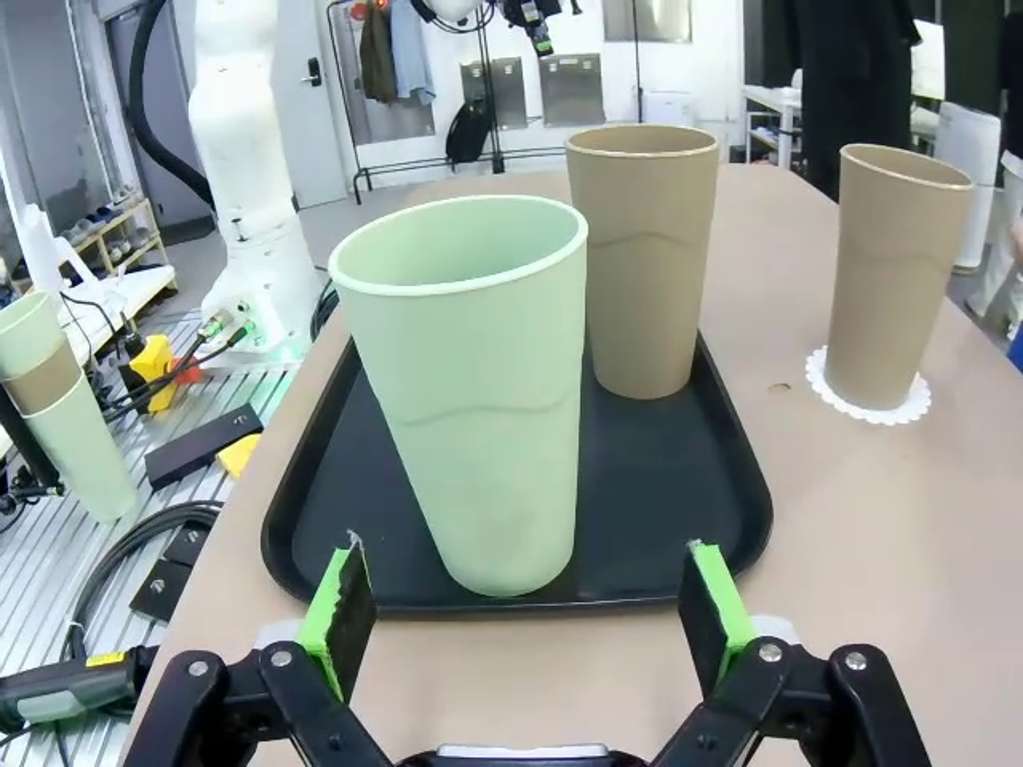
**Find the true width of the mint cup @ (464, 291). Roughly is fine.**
~0.07 metres

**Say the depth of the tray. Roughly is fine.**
~0.31 metres

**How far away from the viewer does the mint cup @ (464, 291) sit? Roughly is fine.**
~0.15 metres

